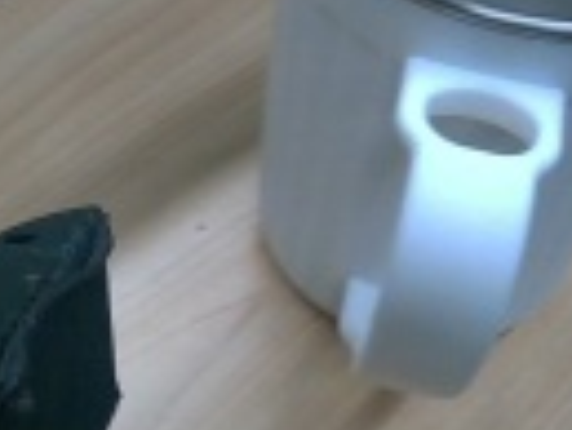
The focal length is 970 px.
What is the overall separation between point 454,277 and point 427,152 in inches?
0.78

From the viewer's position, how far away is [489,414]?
0.730 feet

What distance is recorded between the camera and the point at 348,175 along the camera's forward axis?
0.193 m

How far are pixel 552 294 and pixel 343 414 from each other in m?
0.060

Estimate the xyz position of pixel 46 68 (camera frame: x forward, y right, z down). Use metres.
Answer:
(0.280, -0.068, -0.041)

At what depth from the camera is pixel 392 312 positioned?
0.507ft

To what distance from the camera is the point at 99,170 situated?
0.848 ft

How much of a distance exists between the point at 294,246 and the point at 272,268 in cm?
2.1

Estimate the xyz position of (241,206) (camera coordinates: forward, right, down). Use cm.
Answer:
(25.6, -1.1, -0.2)

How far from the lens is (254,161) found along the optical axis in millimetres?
266

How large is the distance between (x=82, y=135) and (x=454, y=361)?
0.469ft

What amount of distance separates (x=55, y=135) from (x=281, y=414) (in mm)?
102

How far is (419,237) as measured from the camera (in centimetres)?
15.0

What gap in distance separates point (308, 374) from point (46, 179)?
0.285 ft

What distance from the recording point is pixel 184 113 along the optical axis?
0.275 metres

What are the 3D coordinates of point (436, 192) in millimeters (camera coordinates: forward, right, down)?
(150, 23, -3)

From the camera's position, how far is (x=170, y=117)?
0.273 meters

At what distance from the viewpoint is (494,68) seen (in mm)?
159
